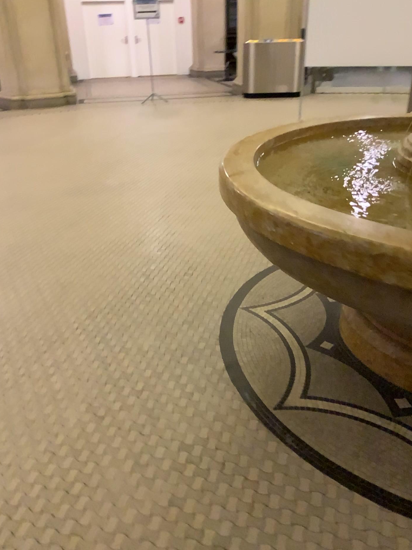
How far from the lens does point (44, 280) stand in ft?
8.74

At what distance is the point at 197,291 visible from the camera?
98.9 inches

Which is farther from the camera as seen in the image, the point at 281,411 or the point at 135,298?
the point at 135,298

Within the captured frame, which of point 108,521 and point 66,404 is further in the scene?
point 66,404

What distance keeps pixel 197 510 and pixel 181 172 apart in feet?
12.0

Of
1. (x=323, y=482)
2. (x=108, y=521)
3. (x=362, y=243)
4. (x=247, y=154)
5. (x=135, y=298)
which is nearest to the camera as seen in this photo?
(x=362, y=243)

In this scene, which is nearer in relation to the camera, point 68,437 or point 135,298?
point 68,437

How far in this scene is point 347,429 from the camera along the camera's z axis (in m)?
1.62

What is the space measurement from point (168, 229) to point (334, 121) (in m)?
1.37

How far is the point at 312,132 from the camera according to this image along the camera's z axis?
2322 mm

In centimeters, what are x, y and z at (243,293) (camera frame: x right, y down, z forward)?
(19, 10, 237)

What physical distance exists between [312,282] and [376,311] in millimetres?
195

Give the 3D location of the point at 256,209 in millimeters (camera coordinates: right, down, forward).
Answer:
(147, -189, 1352)

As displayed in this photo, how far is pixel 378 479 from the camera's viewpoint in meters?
1.43

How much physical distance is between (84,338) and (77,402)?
0.43 m

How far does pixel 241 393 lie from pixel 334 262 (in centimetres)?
81

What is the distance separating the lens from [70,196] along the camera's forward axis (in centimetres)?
402

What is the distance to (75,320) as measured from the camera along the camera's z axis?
2.28 metres

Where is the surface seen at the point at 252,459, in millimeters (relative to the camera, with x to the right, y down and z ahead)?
(150, 597, 1518)

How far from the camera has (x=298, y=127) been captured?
2.29 m

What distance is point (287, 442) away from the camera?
1578mm

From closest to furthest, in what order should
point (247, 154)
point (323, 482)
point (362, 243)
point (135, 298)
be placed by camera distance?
point (362, 243) → point (323, 482) → point (247, 154) → point (135, 298)

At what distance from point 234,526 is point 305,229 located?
85cm
